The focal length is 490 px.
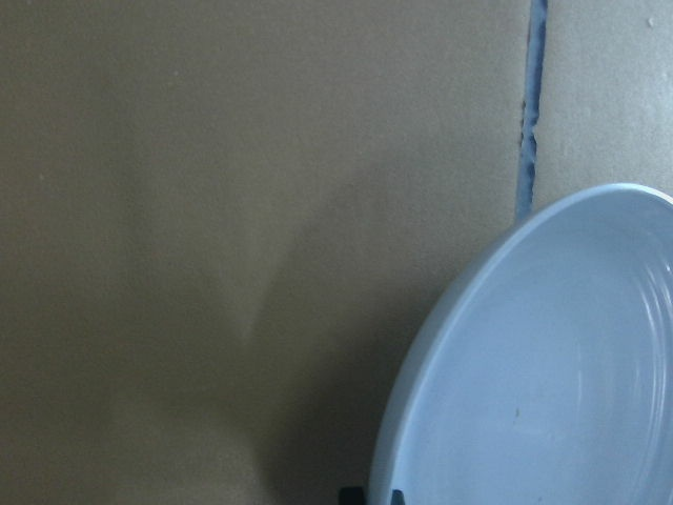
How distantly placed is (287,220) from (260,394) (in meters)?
0.057

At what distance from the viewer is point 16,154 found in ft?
0.398

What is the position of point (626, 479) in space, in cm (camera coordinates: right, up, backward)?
(13.6, -10.5, -22.9)

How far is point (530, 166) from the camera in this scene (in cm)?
20.6

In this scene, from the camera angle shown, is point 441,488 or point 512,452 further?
point 512,452

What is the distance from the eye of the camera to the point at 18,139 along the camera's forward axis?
0.121 meters

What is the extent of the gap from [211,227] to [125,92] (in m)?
0.043

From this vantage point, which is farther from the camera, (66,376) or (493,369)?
(493,369)

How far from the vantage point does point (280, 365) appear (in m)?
0.160

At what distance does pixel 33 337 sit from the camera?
127mm

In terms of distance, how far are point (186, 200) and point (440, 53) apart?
4.20 inches

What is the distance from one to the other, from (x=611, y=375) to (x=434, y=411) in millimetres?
102

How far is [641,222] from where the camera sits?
7.83 inches

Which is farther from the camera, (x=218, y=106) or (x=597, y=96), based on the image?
(x=597, y=96)

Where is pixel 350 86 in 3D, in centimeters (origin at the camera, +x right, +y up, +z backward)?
(0.5, 5.6, -16.3)

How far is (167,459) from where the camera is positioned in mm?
146

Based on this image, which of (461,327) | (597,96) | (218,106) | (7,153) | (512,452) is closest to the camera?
(7,153)

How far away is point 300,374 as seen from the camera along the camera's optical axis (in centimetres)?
16.4

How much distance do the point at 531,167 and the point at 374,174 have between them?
78 millimetres

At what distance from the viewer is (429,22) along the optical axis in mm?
176

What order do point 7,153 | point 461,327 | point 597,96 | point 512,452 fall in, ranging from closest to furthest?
point 7,153 → point 461,327 → point 512,452 → point 597,96

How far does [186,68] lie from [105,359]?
0.277 ft

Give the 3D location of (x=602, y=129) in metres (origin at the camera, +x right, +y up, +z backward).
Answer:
(0.123, 0.058, -0.226)
